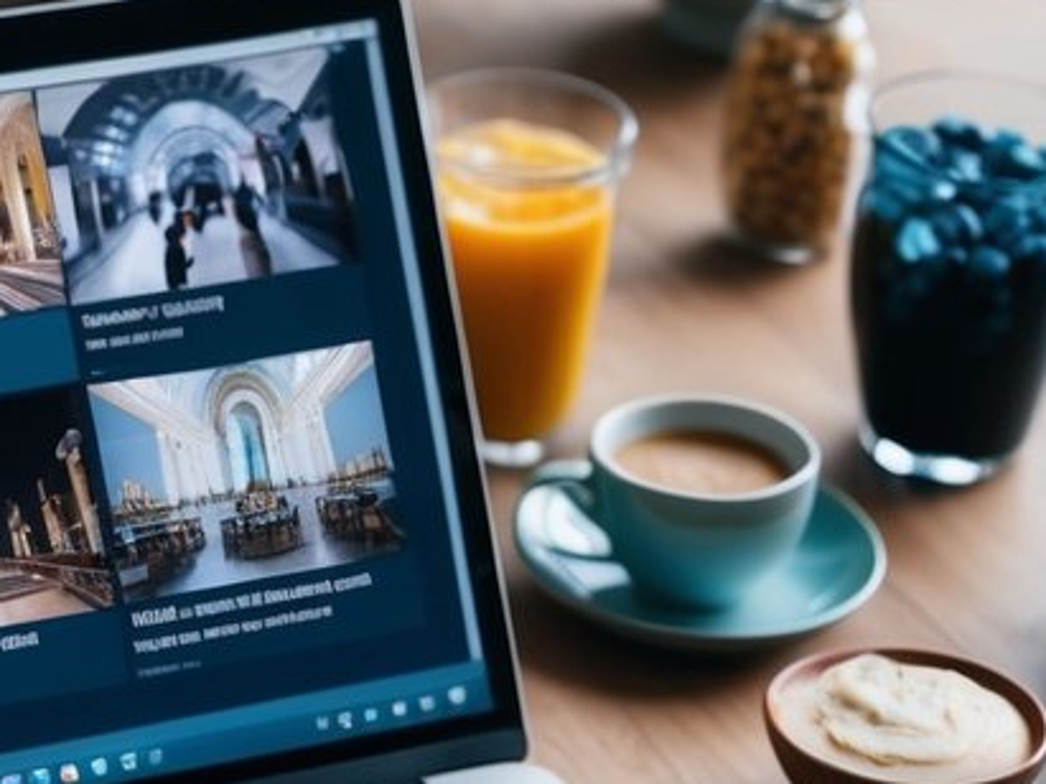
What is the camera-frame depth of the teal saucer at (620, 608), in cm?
123.4
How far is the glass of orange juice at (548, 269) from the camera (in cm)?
133.5
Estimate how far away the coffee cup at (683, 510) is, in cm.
121.6
